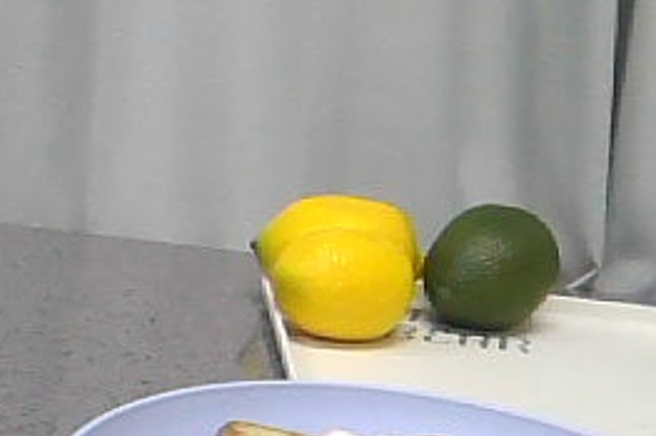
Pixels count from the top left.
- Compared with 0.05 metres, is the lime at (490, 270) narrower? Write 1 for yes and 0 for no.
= 0
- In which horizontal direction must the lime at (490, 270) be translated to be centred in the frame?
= left
